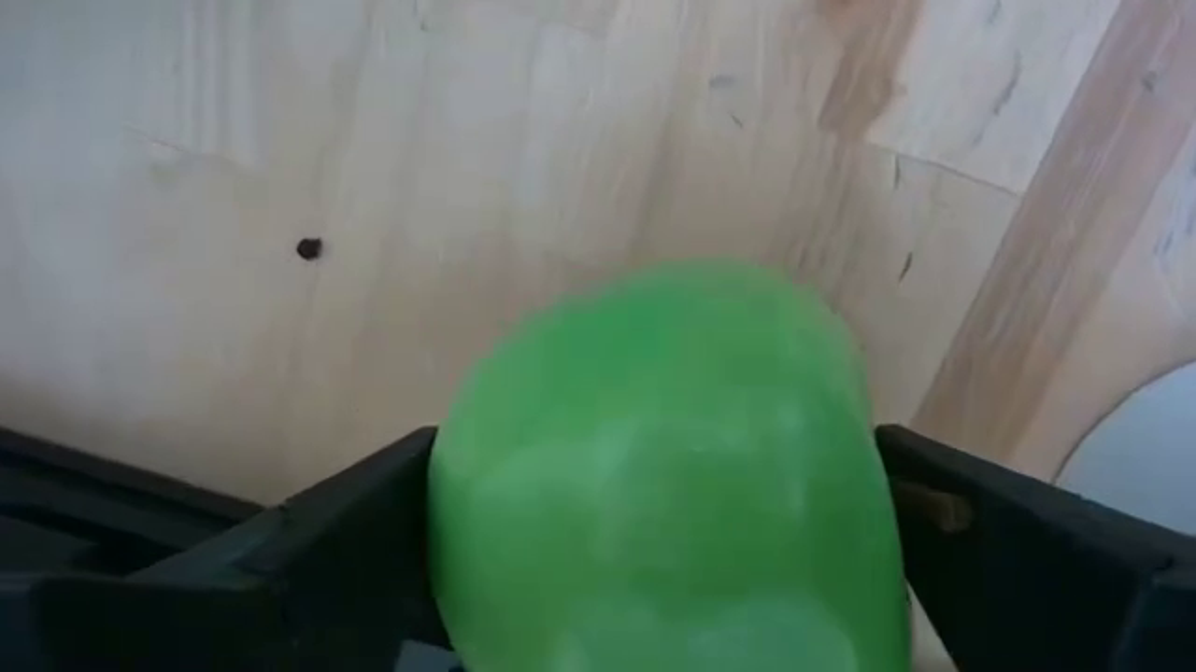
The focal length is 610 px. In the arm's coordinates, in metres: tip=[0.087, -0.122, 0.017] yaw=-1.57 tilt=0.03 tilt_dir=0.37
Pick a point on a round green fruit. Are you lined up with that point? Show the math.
Round green fruit: at (666, 475)
Going straight down, the gripper lands at: (658, 447)
Offset right in the picture ≈ -0.002 m
Offset up in the picture ≈ 0.017 m, after correcting for the viewing angle (in raw pixels, the point is below the landing spot)
Picture right, in the arm's axes = (cos(yaw), sin(yaw)) = (cos(-1.57), sin(-1.57)) = (0.001, -1.000)
Picture up, in the arm's axes = (-sin(yaw), cos(yaw)) = (1.000, 0.001)
Move = offset right × picture right + offset up × picture up = -0.002 × (0.001, -1.000) + 0.017 × (1.000, 0.001) = (0.017, 0.002) m
Goal = tip + move = (0.087, -0.122) + (0.017, 0.002) = (0.104, -0.120) m
Distance to move = √(0.017² + 0.002²) = 0.017 m
Lined up (within 0.02 m)? 0.017 < 0.02, so yes
